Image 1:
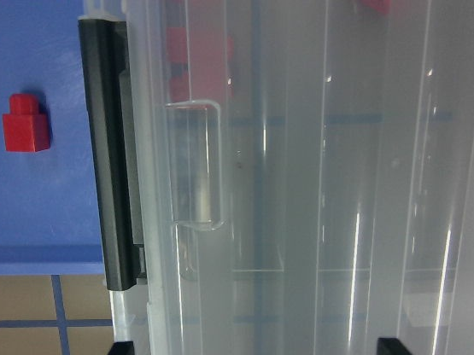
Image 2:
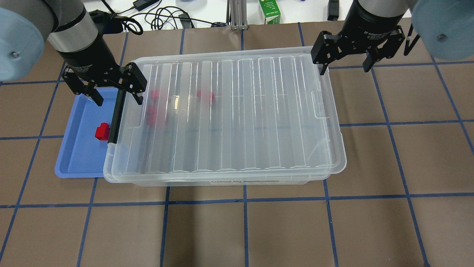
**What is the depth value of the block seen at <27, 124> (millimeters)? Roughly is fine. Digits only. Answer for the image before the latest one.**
401

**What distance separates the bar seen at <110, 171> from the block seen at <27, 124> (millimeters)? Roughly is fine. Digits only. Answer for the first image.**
203

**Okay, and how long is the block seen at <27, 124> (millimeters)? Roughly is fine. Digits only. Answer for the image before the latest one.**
59

